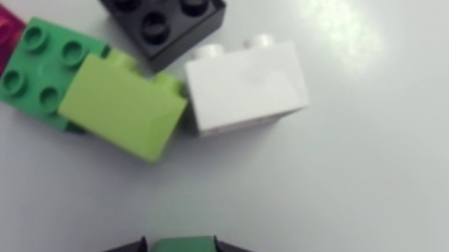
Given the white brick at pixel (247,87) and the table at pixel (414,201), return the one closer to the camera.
The white brick.
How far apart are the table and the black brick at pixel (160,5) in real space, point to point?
5.0 inches.
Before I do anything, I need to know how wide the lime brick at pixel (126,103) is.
0.8 inches.
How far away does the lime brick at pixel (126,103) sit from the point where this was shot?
3.5 inches.
